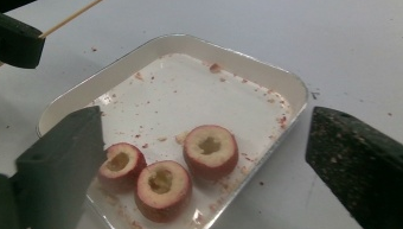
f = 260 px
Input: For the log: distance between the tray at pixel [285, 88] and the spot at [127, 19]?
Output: ~23 cm
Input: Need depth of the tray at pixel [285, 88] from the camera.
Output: ~18 cm
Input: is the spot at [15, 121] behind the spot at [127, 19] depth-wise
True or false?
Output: false
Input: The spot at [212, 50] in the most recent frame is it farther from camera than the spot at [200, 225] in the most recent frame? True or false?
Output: true
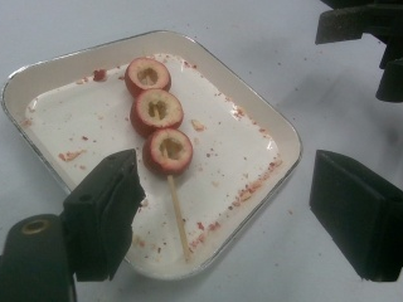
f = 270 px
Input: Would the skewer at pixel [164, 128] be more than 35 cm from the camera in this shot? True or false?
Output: false
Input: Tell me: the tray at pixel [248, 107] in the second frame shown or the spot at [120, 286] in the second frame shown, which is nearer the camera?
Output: the spot at [120, 286] in the second frame shown
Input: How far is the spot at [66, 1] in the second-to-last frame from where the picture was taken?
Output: ~39 cm
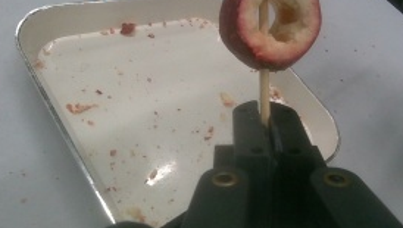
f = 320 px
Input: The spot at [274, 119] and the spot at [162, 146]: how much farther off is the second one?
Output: ~7 cm
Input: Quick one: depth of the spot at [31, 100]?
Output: ~16 cm
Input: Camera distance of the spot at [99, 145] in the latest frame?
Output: ~15 cm
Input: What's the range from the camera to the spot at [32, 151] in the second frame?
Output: ~15 cm
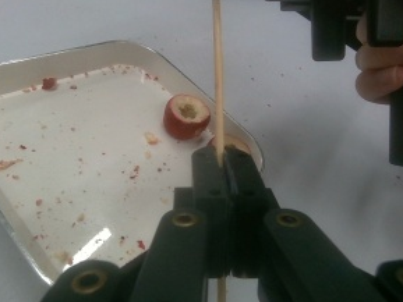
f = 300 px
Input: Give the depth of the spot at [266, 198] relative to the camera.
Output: ~8 cm
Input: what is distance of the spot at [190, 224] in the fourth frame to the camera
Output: ~7 cm
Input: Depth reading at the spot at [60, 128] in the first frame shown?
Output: ~8 cm
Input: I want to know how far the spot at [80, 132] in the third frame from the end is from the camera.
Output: ~16 cm
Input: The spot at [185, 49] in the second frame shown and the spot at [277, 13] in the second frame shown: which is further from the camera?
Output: the spot at [277, 13] in the second frame shown
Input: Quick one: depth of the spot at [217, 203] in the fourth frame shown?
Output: ~8 cm
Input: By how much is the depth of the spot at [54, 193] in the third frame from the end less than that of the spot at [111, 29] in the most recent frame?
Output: 13 cm
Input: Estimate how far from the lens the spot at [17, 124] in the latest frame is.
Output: ~17 cm
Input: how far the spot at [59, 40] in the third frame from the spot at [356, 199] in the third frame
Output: ~17 cm
